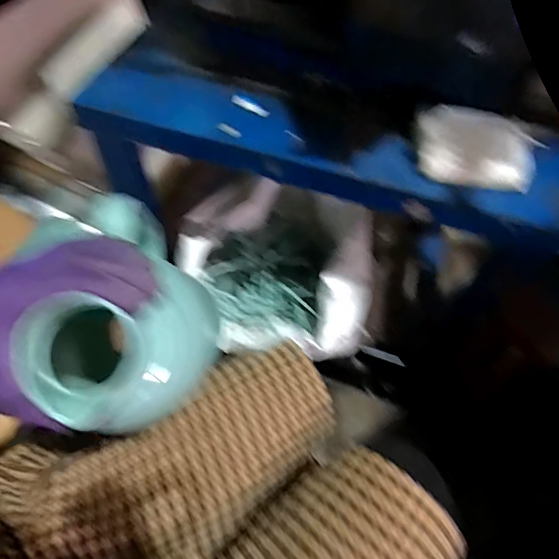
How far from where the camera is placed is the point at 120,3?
3.218 ft

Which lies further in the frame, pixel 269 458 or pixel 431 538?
pixel 269 458

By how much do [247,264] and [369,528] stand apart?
1.700 ft

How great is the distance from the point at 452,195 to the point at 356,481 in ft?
1.071

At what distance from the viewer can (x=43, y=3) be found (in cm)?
84.0

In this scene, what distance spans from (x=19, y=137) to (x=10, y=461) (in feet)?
2.187

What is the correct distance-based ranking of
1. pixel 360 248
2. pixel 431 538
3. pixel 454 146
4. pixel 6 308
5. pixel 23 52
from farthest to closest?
1. pixel 23 52
2. pixel 360 248
3. pixel 454 146
4. pixel 431 538
5. pixel 6 308

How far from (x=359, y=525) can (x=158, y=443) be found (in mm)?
184

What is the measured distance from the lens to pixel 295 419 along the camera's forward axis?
408 millimetres

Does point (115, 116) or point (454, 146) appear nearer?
point (454, 146)

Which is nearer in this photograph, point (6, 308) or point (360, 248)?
point (6, 308)

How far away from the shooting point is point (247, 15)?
573 mm

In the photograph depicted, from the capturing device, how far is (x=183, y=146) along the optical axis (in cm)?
54.9

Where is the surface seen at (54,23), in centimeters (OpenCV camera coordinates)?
(-45.9, -52.4, 87.9)

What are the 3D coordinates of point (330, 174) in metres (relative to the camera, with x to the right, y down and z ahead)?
(0.061, -0.124, 0.509)

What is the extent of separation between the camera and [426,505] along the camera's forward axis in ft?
1.161

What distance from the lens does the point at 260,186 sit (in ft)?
2.431

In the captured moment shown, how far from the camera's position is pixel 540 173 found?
51.5 cm

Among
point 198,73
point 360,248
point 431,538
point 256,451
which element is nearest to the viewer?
point 431,538

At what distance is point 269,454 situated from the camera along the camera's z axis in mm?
397

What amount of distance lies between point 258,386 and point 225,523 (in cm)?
12.5

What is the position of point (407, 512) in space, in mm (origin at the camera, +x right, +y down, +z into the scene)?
(102, 185, 343)

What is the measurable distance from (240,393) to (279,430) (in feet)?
0.164
